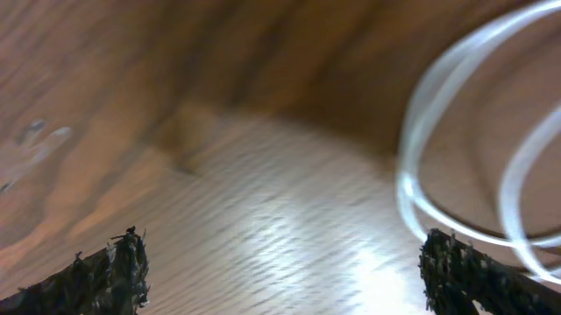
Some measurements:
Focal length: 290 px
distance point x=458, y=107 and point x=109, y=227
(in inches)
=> Approximately 6.6 inches.
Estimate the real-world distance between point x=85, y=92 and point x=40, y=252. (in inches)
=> Approximately 3.7 inches.
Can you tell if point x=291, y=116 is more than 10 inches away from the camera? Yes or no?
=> No.
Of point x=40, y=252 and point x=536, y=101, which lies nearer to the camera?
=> Point x=536, y=101.
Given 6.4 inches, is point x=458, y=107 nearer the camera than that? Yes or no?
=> Yes.
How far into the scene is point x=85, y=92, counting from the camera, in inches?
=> Approximately 4.8 inches.
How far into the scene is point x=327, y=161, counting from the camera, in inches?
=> Approximately 4.8 inches.
